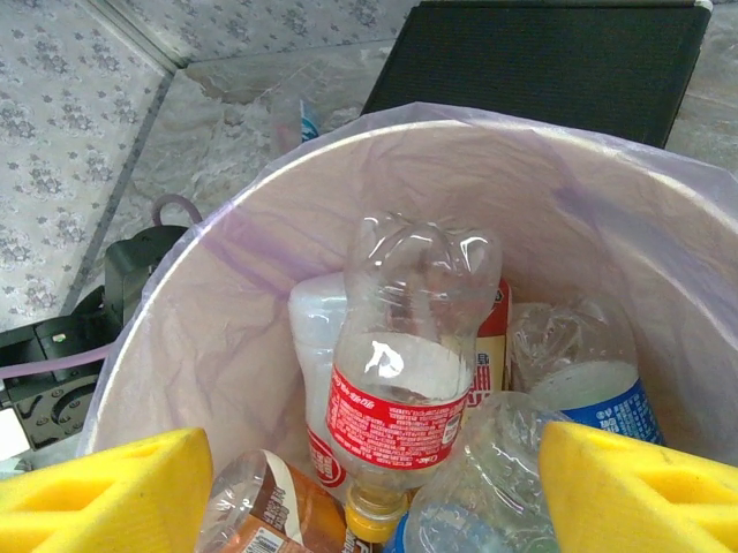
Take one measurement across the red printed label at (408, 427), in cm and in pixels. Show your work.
Actual size ≈ 5.3 cm
Edge pixels: (329, 411), (455, 437)
Apparent size = √((455 - 329)² + (437 - 411)²) = 129 px
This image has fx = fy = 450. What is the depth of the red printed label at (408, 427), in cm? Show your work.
Distance from the camera = focal length × actual size / apparent size = 450 × 5.3 / 129 = 18.5 cm
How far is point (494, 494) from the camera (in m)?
0.159
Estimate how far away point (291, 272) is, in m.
0.236
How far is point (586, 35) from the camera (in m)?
0.416
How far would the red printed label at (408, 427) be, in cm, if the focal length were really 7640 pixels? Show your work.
Distance from the camera = focal length × actual size / apparent size = 7640 × 5.3 / 129 = 313.9 cm
